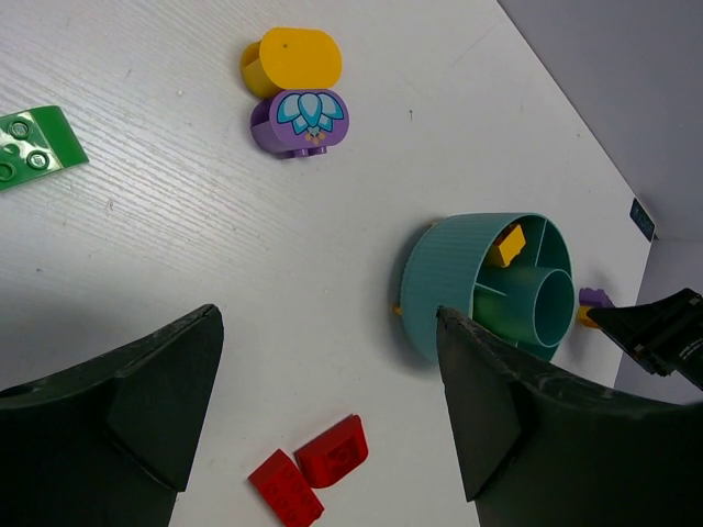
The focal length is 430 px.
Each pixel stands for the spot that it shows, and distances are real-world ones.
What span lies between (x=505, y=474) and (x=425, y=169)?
1.146 ft

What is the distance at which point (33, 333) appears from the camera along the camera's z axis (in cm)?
24.0

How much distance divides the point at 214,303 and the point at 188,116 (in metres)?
0.125

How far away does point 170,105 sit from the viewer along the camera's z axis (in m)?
0.271

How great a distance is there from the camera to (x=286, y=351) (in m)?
0.336

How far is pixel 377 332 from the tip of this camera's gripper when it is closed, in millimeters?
246

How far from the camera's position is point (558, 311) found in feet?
1.188

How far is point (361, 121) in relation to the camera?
357mm

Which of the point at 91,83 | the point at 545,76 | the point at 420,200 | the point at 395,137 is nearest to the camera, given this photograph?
the point at 91,83

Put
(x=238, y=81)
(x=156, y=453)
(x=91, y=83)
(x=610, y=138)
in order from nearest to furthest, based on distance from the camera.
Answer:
(x=156, y=453) < (x=91, y=83) < (x=238, y=81) < (x=610, y=138)

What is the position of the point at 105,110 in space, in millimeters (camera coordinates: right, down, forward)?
(-139, -92, 250)

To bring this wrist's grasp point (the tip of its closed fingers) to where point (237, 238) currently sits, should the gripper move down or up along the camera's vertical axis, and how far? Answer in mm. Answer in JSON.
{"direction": "up", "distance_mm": 37}

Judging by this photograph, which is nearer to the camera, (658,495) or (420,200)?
(658,495)

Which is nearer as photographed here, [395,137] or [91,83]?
[91,83]

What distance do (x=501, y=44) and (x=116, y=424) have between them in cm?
50.2

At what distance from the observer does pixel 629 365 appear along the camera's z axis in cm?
74.6

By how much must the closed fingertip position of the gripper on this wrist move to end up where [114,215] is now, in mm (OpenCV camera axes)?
(-132, -48, 109)

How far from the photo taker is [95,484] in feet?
0.246

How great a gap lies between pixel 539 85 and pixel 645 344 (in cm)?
33.3

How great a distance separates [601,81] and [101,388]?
59.8 cm

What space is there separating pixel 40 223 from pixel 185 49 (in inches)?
5.40

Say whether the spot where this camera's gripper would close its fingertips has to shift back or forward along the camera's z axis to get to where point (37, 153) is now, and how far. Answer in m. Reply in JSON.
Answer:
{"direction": "forward", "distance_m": 0.068}

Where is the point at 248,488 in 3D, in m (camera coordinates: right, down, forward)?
(-0.072, 0.169, 0.328)

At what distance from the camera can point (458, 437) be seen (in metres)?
0.120

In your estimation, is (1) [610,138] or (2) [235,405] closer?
(2) [235,405]

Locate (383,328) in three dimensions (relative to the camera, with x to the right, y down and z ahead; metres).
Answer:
(0.037, 0.056, 0.394)

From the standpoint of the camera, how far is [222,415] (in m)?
0.310
